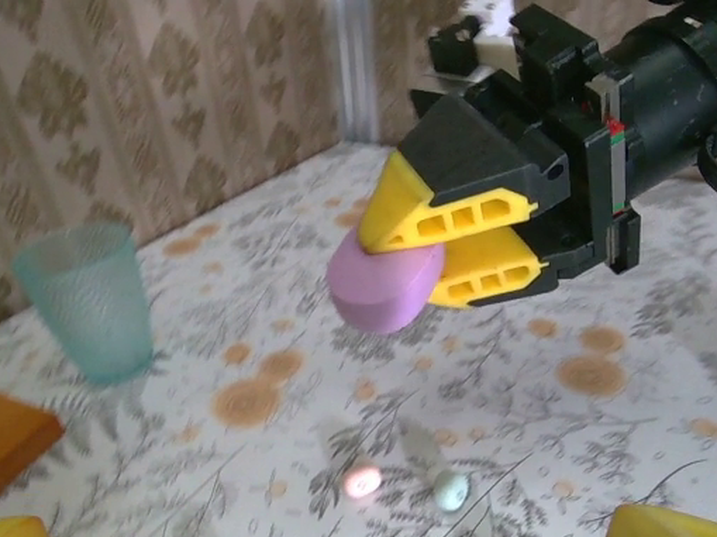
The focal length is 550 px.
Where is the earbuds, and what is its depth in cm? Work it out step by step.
Pixel: (362, 481)
Opposite edges: (343, 480), (381, 480)
Size in the image = 381 - 343 = 38 px
Physical size ≈ 2.0 cm
Depth = focal length · physical size / size in the image = 550 · 2.0 / 38 = 28.9 cm
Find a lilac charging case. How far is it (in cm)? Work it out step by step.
Pixel: (379, 286)
Opposite edges: (327, 273), (430, 293)
Size in the image = √((430 - 327)² + (293 - 273)²) = 105 px
Physical size ≈ 4.1 cm
Depth = focal length · physical size / size in the image = 550 · 4.1 / 105 = 21.5 cm
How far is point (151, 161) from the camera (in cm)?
58.4
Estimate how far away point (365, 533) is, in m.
0.27
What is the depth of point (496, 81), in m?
0.22
